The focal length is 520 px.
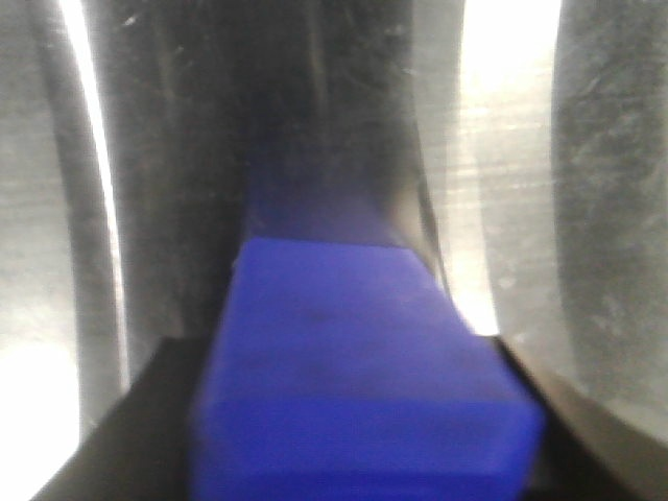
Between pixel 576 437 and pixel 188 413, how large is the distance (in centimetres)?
5.4

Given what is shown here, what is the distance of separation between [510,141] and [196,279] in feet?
0.288

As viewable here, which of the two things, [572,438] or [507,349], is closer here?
[572,438]

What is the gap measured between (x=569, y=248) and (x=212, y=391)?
11.3 centimetres

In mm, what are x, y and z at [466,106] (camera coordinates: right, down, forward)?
(33, -31, 127)

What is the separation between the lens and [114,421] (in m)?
0.073

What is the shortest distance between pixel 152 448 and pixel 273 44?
0.293 feet

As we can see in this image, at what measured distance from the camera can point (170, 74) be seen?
118 mm

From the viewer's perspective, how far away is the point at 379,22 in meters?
0.120

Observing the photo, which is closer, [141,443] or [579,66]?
[141,443]

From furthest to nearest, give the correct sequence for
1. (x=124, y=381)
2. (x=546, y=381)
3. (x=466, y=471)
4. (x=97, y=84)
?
(x=124, y=381) → (x=97, y=84) → (x=546, y=381) → (x=466, y=471)

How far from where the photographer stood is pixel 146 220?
0.411 ft

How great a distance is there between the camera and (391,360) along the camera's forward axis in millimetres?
72

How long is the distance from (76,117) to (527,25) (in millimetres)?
109

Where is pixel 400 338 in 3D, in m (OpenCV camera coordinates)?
(0.010, 0.016, 0.078)

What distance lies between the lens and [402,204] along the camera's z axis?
0.433 feet

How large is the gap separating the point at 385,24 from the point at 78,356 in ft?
0.370

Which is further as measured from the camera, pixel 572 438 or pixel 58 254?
pixel 58 254

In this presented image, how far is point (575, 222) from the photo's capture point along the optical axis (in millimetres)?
139

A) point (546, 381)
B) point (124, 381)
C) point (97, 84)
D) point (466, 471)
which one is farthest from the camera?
point (124, 381)

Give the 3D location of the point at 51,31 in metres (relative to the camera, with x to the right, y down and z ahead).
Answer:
(-0.062, -0.044, 0.114)

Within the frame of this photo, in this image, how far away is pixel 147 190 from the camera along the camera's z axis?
124 millimetres

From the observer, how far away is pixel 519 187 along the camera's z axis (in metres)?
0.134
